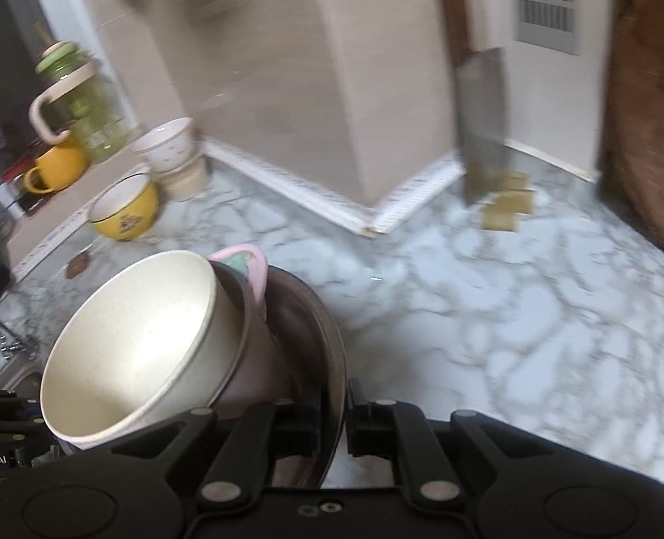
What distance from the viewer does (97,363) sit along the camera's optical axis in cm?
16.2

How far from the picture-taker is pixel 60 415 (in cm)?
12.5

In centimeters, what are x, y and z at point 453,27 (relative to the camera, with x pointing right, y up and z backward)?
(11.8, 24.2, -29.6)

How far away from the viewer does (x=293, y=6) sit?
0.25 metres

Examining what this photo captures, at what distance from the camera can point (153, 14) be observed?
450 millimetres

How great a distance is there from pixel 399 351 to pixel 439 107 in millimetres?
259

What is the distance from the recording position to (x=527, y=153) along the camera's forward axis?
427 millimetres

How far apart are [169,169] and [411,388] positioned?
1.689 ft

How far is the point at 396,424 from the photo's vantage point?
0.09 meters

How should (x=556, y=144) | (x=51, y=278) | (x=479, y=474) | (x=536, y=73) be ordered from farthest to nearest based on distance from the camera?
(x=51, y=278)
(x=556, y=144)
(x=536, y=73)
(x=479, y=474)

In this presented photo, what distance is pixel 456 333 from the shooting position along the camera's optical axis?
338 mm

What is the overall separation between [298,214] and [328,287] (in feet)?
0.40

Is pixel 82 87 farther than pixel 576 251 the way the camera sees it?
Yes

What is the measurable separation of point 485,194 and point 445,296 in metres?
0.18

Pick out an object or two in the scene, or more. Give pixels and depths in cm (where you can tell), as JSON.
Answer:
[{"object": "yellow cup", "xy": [59, 168], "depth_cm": 53.1}, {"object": "green jug", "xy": [86, 103], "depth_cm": 52.3}, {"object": "pink bowl", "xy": [251, 268]}, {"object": "cleaver", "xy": [483, 123], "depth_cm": 39.1}, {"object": "cream bowl", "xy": [141, 338], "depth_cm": 17.7}]

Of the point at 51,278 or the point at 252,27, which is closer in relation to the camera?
the point at 252,27

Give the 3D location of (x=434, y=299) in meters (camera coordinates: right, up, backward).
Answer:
(0.105, -0.030, -0.371)

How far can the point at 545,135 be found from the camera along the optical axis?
39.5 centimetres
